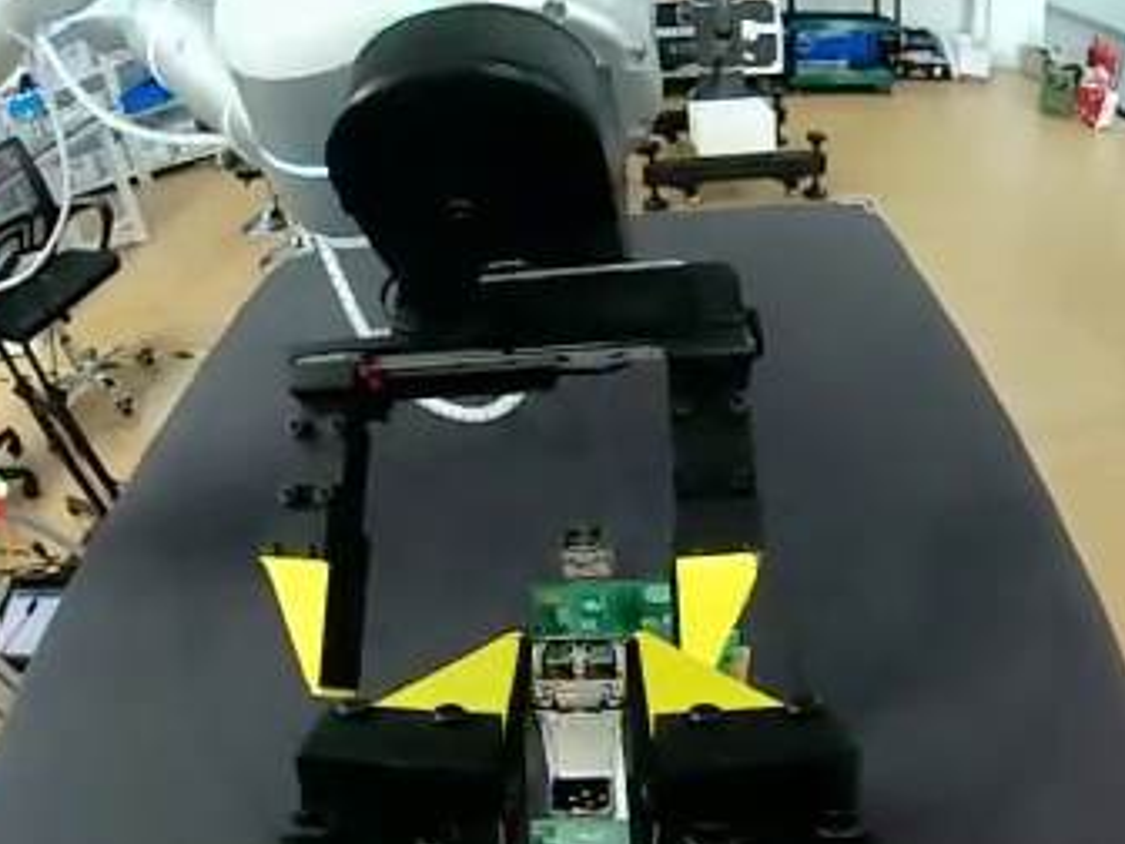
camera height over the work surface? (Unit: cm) 32.1
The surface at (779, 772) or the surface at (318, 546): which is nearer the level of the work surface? surface at (318, 546)
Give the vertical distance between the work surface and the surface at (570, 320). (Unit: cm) 21.7
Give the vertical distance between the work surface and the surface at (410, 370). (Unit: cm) 21.1
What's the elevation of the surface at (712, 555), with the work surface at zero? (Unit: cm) 19.0
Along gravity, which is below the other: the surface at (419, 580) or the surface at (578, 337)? surface at (419, 580)
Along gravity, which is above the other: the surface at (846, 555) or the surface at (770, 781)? surface at (770, 781)
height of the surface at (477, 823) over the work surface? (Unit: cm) 23.9
